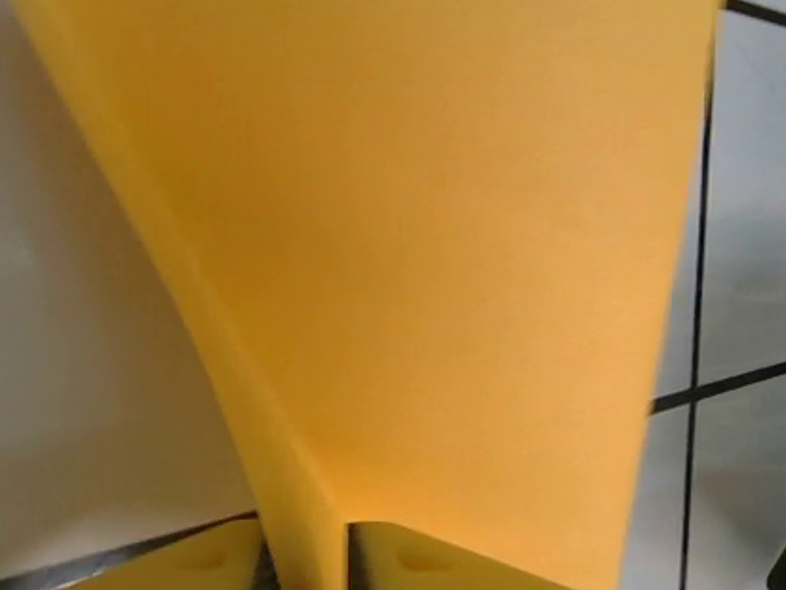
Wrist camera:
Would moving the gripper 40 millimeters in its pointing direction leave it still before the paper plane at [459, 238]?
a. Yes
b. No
b
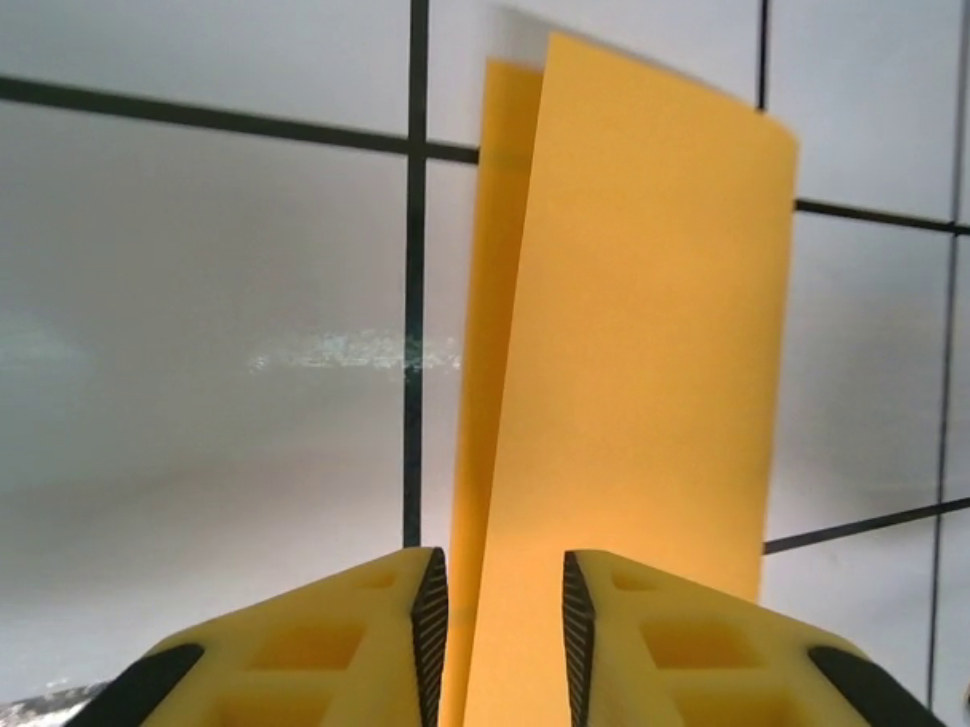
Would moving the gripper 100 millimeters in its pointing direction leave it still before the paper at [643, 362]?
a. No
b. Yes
a
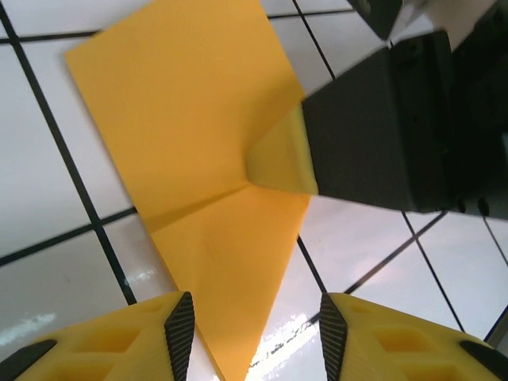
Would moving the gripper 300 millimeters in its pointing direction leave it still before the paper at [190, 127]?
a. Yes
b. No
b
